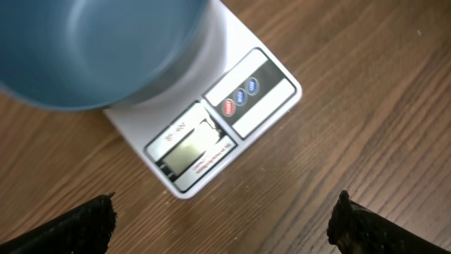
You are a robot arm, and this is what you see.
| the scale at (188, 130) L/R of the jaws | left |
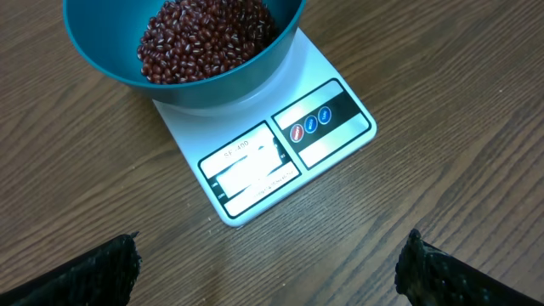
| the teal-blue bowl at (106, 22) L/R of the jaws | left |
